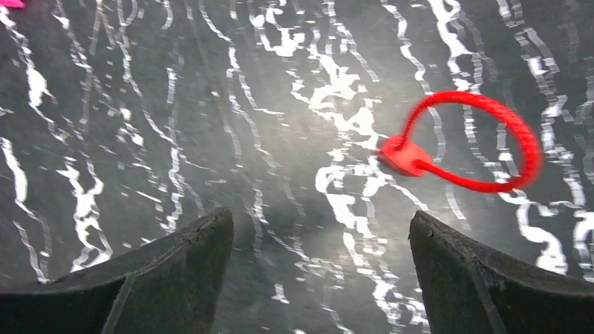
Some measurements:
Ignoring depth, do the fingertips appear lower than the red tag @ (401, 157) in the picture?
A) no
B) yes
B
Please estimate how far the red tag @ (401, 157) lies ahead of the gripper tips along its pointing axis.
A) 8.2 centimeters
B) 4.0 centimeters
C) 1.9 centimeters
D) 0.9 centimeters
A
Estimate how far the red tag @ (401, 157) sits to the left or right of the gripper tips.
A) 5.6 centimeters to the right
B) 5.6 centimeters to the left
A
